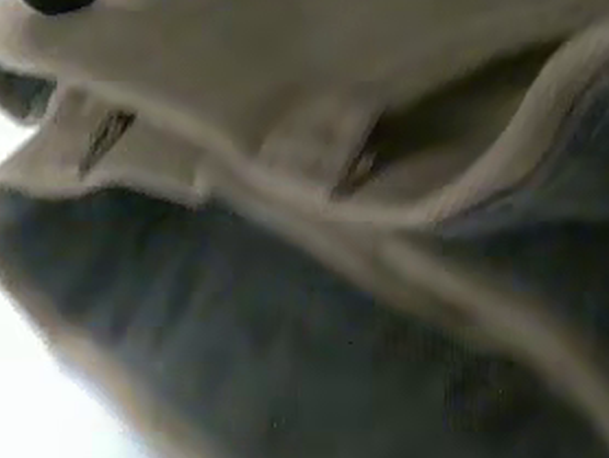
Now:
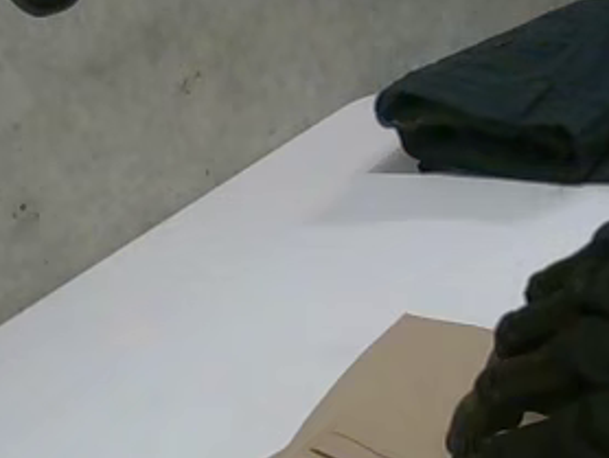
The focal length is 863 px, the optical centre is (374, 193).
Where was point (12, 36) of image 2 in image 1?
out of view
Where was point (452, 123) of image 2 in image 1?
out of view
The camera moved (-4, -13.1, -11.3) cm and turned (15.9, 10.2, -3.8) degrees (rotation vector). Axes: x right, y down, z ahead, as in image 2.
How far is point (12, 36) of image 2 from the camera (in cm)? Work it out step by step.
In image 1: out of view, so can't triangulate
Depth by eye ~ 71.1 cm
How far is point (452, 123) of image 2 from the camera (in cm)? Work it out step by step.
In image 1: out of view, so can't triangulate
Depth by eye ~ 66.0 cm
